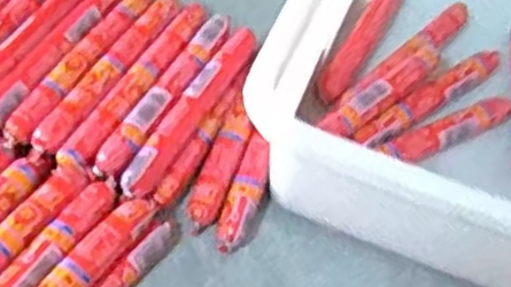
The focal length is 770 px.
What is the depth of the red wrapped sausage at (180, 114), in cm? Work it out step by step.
Edges: (250, 29), (127, 196)
Physical span ≈ 13.2 cm
Span in the image = √((250 - 127)² + (196 - 29)²) = 207 px
Depth = focal length · physical span / span in the image = 770 · 13.2 / 207 = 49.1 cm
